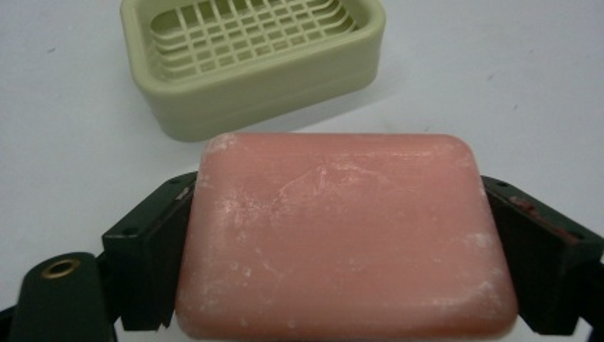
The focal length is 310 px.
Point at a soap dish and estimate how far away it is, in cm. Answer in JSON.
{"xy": [275, 73], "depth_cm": 13.7}
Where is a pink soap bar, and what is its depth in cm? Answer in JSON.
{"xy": [342, 245], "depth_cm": 6.8}
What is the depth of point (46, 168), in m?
0.148
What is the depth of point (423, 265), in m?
0.066
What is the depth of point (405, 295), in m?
0.063
